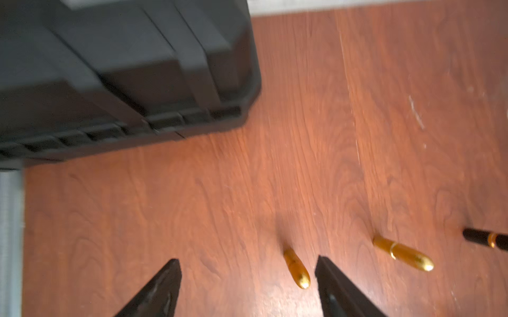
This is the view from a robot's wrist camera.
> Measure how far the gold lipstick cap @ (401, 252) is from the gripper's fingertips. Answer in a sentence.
The straight-line distance between the gripper tips and the gold lipstick cap @ (401, 252) is 227 mm.
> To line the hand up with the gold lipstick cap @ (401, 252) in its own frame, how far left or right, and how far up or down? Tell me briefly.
Shift 185 mm to the right and 101 mm down.
